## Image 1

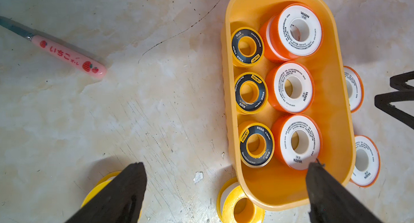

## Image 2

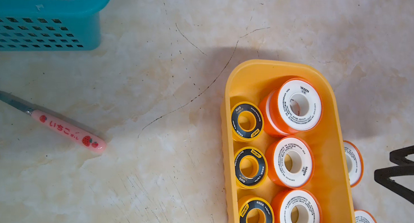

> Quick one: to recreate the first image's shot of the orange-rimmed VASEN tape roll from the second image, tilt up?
No
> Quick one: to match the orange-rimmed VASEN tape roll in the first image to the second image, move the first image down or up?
Down
